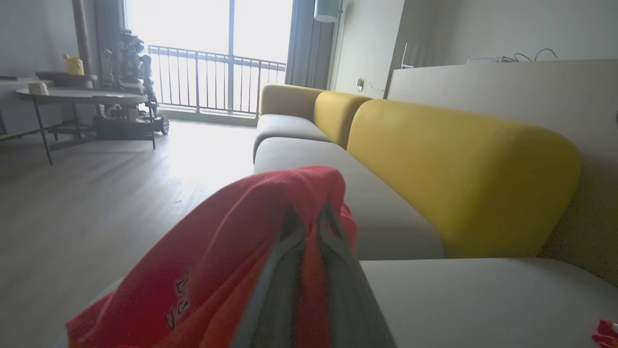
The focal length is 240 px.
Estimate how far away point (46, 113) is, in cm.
179.8
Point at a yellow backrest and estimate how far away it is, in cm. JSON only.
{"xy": [481, 169], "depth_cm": 63.1}
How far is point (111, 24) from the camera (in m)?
2.600
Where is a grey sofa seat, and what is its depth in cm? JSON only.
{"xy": [398, 236], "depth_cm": 66.6}
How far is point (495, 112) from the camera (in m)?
0.920
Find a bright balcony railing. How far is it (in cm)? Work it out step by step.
Pixel: (204, 80)
Edges: (210, 109), (218, 54)
Apparent span = √((218 - 210)² + (109 - 54)²) = 56 px
True span ≈ 74.9 cm
Distance = focal length · true span / apparent span = 240 · 74.9 / 56 = 321.0 cm
